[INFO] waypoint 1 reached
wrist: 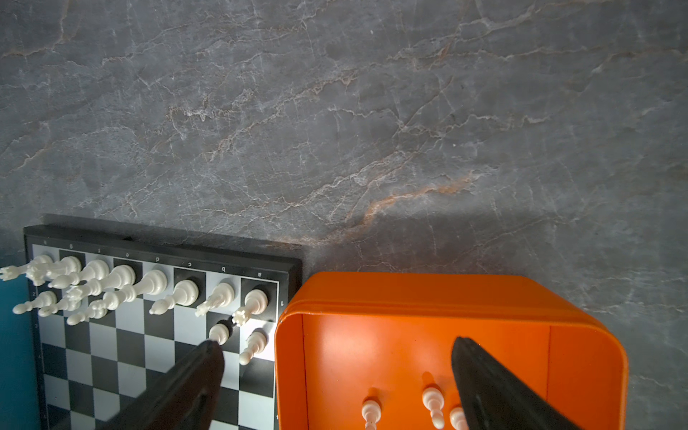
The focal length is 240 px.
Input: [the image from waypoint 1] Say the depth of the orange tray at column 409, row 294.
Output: Depth: 15.2 centimetres.
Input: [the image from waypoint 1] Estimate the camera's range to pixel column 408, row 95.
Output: 17.4 centimetres from the camera.
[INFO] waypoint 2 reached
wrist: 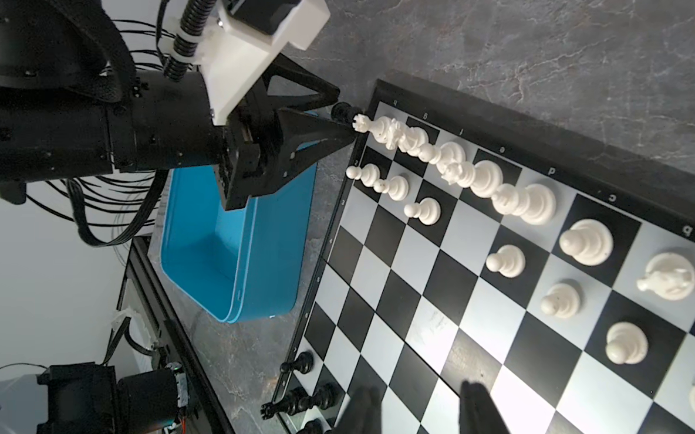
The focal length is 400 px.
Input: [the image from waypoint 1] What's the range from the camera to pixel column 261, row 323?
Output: 19.6 centimetres from the camera.
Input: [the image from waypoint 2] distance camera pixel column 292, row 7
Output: Close to 19.7 centimetres.
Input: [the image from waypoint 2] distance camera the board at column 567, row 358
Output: About 18.1 centimetres from the camera.
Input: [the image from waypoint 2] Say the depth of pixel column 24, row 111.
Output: Somewhere near 21.2 centimetres.
